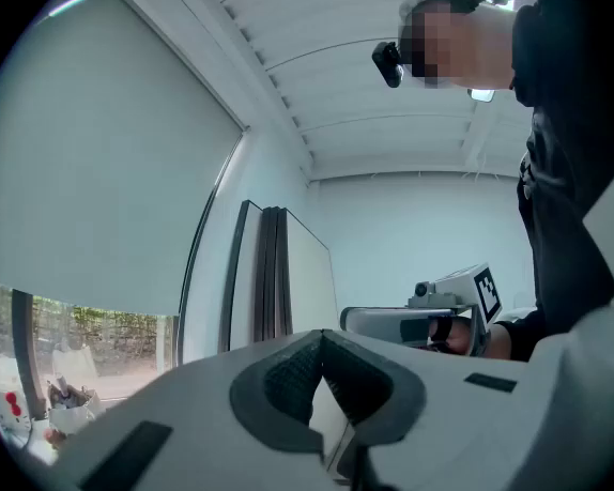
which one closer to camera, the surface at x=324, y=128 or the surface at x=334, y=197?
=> The nearer one is the surface at x=324, y=128.
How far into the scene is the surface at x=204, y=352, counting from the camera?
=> 0.69 meters from the camera.
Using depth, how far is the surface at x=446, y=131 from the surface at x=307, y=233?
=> ~1.76 meters
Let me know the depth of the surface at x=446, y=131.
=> 1.11 meters or so.
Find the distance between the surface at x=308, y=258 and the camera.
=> The surface at x=308, y=258 sits about 1.21 meters away.
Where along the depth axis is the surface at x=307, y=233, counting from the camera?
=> That's 1.27 meters.
